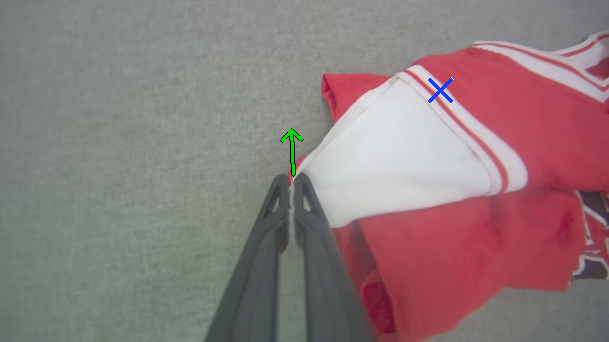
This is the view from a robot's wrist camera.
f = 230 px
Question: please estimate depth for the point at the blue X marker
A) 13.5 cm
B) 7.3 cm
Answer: A

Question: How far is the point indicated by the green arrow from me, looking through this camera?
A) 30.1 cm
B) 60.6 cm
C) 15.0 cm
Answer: C

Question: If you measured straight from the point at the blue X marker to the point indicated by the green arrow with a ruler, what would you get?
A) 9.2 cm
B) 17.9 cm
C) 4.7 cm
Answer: A

